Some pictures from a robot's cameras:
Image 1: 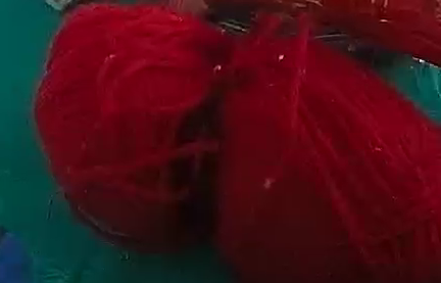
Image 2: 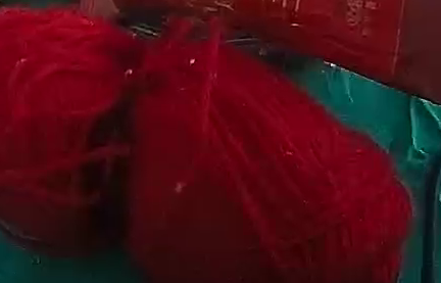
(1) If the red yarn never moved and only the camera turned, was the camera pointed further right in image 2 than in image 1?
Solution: yes
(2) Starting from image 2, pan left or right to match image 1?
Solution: left
